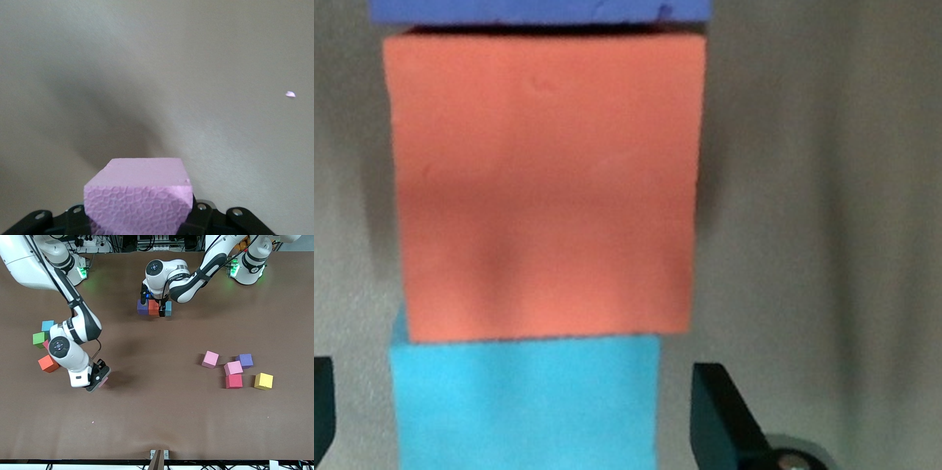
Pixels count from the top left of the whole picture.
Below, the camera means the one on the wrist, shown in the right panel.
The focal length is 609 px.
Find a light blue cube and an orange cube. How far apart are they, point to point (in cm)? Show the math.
Light blue cube: at (524, 431), depth ≈ 13.1 cm
Orange cube: at (545, 182), depth ≈ 12.0 cm
Offset across the image ≈ 5.5 cm
Depth offset = 13.1 − 12.0 = 1.1 cm
Distance = √(offset across the image² + depth offset²) = √(5.5² + 1.1²) = 5.6 cm
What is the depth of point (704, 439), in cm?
13.6
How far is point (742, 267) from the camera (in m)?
0.188
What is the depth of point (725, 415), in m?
0.123
